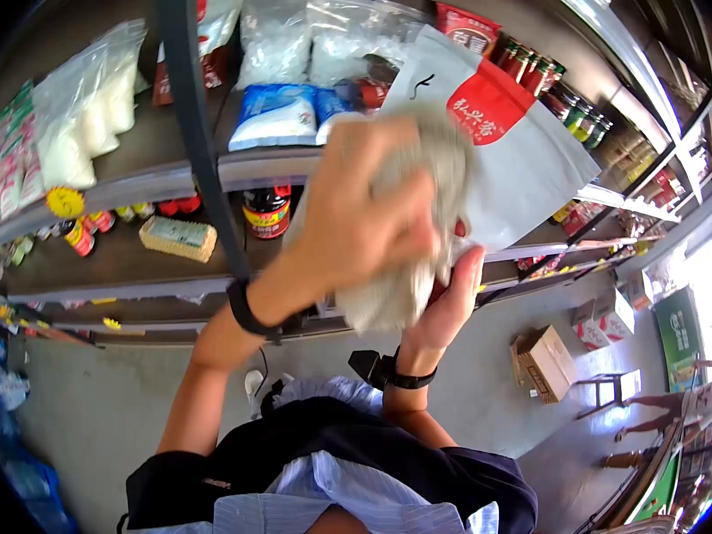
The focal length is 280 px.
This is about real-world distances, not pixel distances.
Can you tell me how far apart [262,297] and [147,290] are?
0.901 metres

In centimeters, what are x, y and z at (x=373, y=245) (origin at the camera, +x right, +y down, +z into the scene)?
(1.0, -1.2, 15.0)

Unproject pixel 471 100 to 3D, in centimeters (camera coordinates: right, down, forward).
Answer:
(7.1, -10.4, 13.7)

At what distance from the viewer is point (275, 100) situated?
34.4 cm

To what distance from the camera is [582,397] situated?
1454mm

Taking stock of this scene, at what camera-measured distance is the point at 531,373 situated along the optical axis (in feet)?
4.694

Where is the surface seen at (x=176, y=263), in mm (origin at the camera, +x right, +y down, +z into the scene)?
(-548, -9, 704)

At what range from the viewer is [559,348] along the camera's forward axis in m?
1.451

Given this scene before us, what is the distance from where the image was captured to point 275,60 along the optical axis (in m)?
0.346

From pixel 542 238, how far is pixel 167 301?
156.4 centimetres

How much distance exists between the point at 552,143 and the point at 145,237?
2.465 ft

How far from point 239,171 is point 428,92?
26.9 cm

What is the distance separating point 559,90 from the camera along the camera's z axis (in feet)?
1.608

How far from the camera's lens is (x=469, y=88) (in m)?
0.135

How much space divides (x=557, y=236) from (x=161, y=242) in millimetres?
1406

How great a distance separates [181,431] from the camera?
177 millimetres

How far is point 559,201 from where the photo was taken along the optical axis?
0.413 feet
